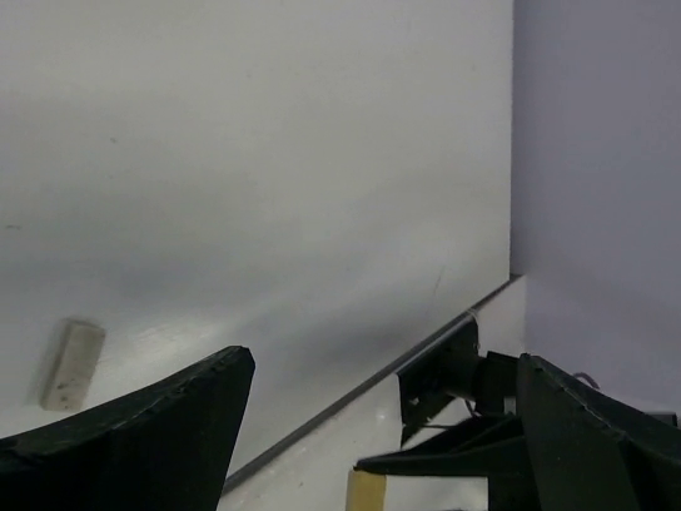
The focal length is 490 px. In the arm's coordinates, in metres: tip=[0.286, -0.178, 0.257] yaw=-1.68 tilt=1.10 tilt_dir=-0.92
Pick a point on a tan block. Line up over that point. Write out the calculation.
Tan block: at (366, 499)
Spot straight below the gripper: (52, 279)
Gap right in the picture ≈ 0.026 m
Gap up in the picture ≈ -0.074 m
Picture right, in the arm's axes = (cos(yaw), sin(yaw)) = (cos(-1.68), sin(-1.68)) = (-0.109, -0.994)
Picture up, in the arm's axes = (-sin(yaw), cos(yaw)) = (0.994, -0.109)
Move = gap right * picture right + gap up * picture up = 0.026 * (-0.109, -0.994) + (-0.074) * (0.994, -0.109) = (-0.076, -0.018) m
Goal = tip + move = (0.286, -0.178) + (-0.076, -0.018) = (0.210, -0.196) m
Distance to move = sqrt((-0.076)^2 + (-0.018)^2) = 0.078 m
Lined up before the move (within 0.02 m)? 0.078 >= 0.02, so no
